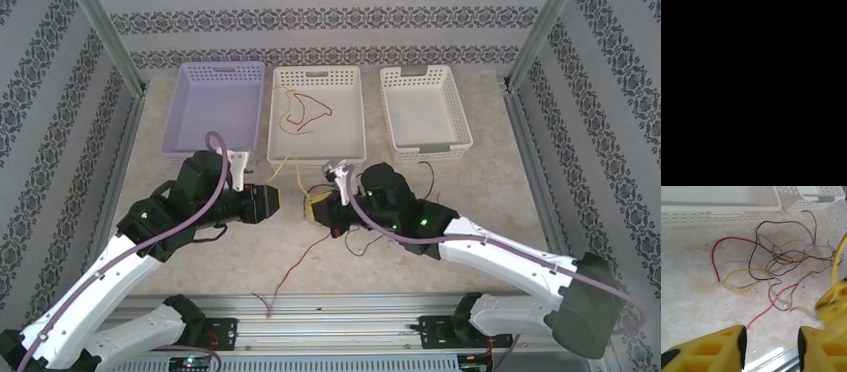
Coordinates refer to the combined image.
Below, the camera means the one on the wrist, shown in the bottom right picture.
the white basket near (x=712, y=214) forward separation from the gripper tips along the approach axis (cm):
25.8
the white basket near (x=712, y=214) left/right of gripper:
left
